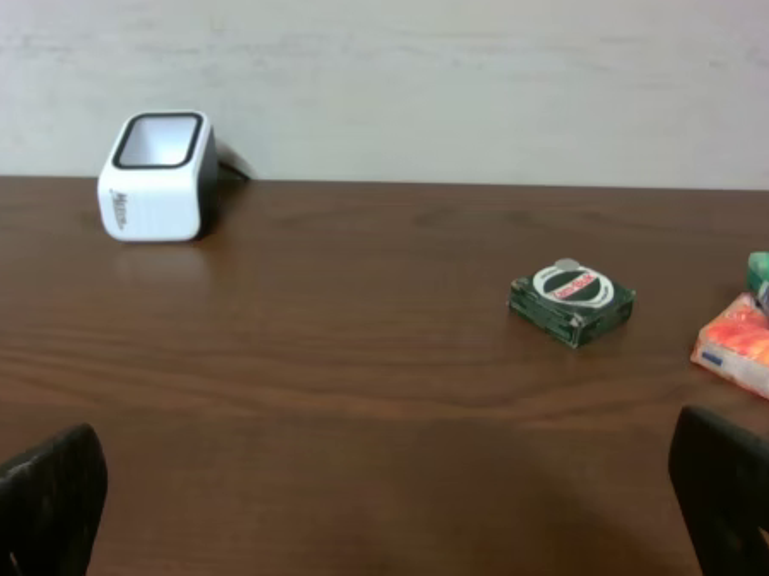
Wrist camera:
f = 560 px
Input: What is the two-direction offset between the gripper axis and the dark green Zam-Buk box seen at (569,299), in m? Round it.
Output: right: 0.13 m / down: 0.11 m
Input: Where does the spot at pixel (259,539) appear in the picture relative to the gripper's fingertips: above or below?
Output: below
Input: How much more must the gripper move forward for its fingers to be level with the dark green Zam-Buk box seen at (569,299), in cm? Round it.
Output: 27 cm
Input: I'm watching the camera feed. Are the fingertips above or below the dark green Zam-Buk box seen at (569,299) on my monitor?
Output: below
